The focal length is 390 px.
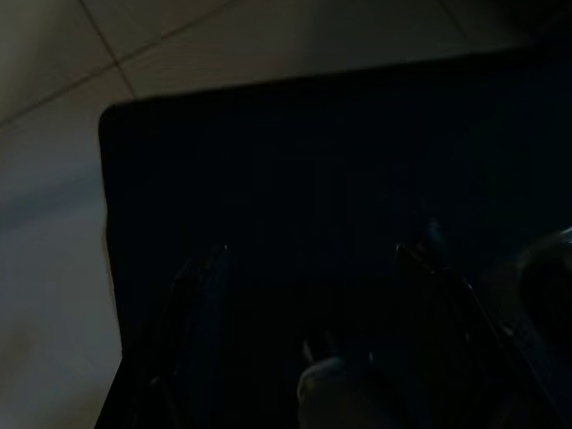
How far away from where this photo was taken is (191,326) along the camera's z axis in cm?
7.5

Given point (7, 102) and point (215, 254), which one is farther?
point (7, 102)

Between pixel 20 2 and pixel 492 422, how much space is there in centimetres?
97.8

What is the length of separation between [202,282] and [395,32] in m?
0.854

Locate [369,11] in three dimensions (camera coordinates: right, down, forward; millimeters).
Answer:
(175, -426, 804)

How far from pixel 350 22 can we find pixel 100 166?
571 mm

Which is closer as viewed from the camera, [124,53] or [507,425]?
[507,425]

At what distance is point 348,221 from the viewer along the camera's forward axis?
0.678 meters

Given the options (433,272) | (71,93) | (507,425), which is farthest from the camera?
(71,93)

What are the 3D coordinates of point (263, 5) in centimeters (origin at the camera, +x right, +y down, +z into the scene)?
(-4.5, -42.3, 77.5)

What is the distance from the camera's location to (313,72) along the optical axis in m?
0.767

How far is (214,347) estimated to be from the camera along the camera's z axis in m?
0.092

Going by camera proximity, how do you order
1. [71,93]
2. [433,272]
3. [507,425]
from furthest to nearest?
1. [71,93]
2. [433,272]
3. [507,425]

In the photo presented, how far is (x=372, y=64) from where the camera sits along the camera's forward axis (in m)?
0.785

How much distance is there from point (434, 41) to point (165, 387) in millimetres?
897

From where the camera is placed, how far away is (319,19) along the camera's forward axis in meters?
0.790

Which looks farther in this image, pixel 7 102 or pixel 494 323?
pixel 7 102

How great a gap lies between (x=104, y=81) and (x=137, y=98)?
7.4cm

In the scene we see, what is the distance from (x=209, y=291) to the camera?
0.290ft

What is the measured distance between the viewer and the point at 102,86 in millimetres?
701

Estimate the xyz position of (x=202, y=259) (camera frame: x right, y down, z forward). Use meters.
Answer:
(-0.021, 0.012, 0.098)

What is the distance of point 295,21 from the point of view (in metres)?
0.783

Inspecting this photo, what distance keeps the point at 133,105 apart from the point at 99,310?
1.190 ft
